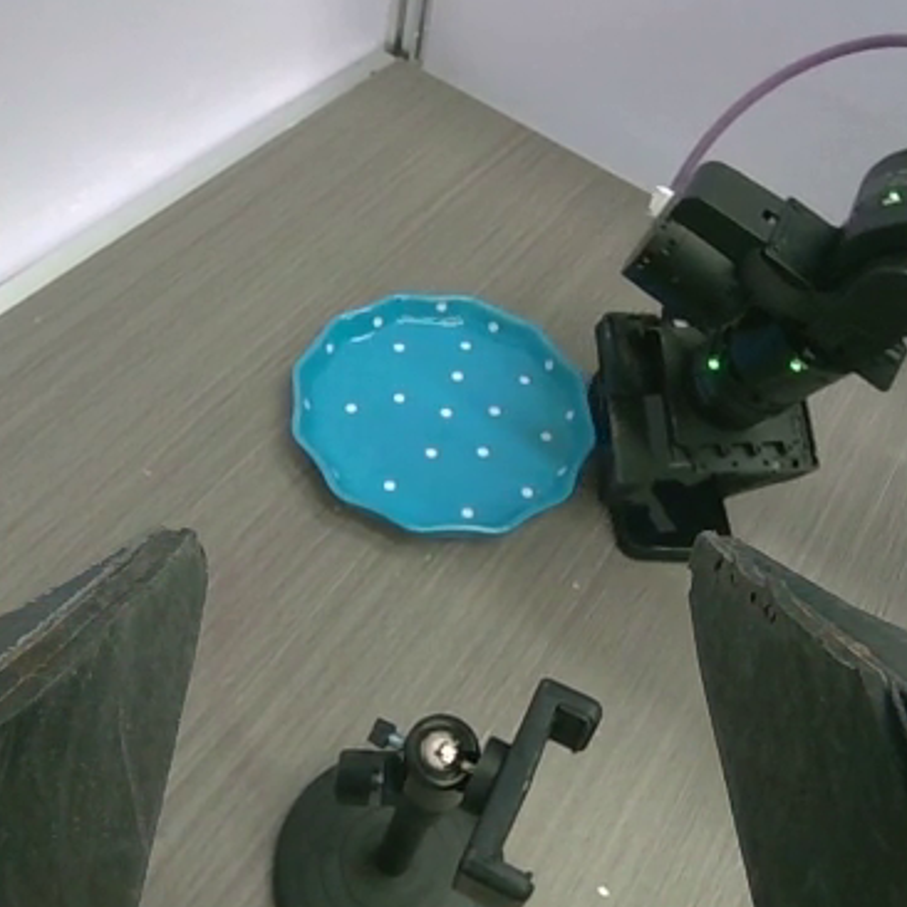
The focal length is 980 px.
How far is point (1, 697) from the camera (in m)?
0.083
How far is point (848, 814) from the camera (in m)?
0.091
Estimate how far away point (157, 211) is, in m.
0.731
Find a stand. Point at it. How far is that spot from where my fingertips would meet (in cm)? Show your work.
Where the fingertips would meet: pixel (443, 548), depth ≈ 14.9 cm
Stand: pixel (427, 858), depth ≈ 46.3 cm
Ahead = object depth − fingertip depth = 46.3 − 14.9 = 31.4 cm
Right of the fingertips ≈ -1.5 cm
Down from the fingertips ≈ 18.7 cm
Straight-line distance = √(ahead² + right² + down²) = √(31.4² + (-1.5)² + 18.7²) = 36.6 cm
